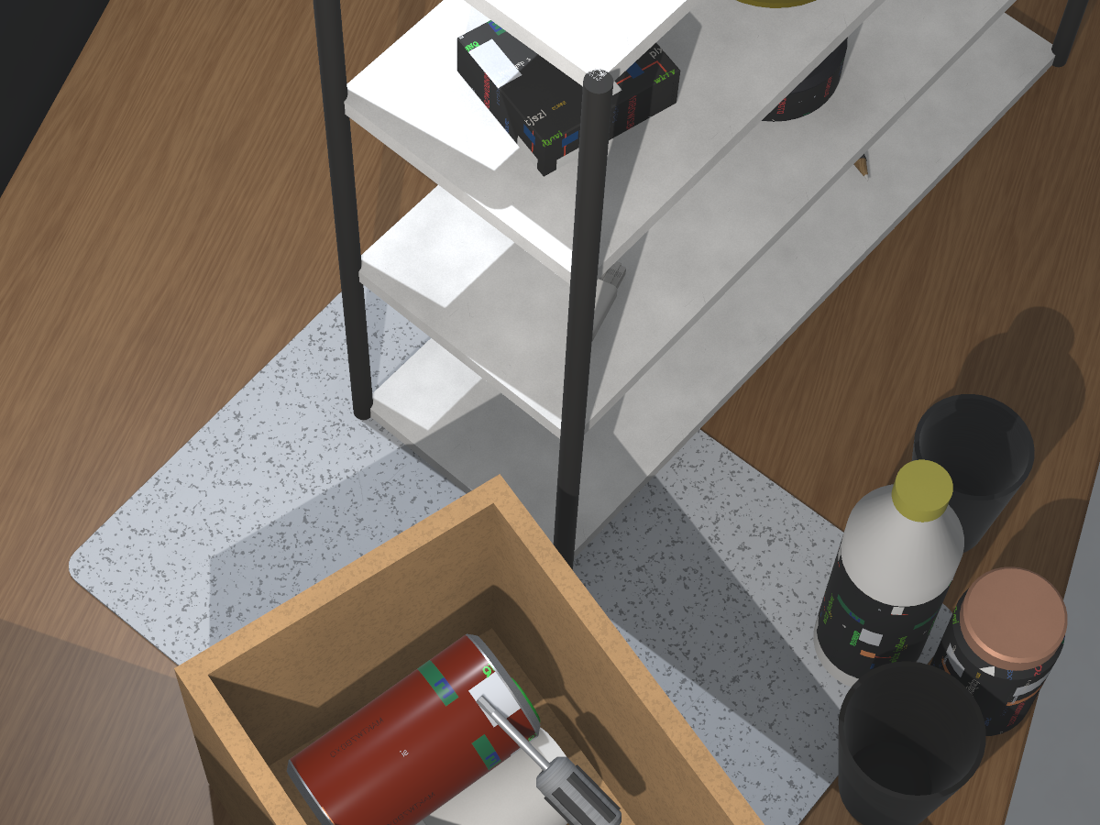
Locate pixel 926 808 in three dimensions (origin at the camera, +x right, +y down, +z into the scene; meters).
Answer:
(0.206, 0.217, 1.285)

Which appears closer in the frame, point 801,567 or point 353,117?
point 353,117

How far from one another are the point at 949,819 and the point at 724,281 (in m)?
0.336

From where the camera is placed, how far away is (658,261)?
1.321 meters

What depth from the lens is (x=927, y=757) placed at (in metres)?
1.353

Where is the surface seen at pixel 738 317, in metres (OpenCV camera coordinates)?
(0.119, -0.060, 1.491)

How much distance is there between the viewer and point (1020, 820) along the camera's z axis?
222.5cm

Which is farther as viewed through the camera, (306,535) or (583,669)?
(306,535)

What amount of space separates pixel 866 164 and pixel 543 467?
0.307 metres

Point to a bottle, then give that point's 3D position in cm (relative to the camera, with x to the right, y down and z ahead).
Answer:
[890, 574], at (18.2, 8.6, 125.4)

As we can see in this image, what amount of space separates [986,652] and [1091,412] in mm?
261

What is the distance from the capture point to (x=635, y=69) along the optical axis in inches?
45.31

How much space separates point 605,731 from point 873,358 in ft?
1.121

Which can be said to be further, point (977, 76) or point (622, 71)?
point (977, 76)

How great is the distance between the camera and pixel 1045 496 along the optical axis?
1.451m

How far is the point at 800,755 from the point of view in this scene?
136.3 cm

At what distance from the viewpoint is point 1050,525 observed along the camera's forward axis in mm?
1441

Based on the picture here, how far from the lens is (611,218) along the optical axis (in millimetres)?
1143
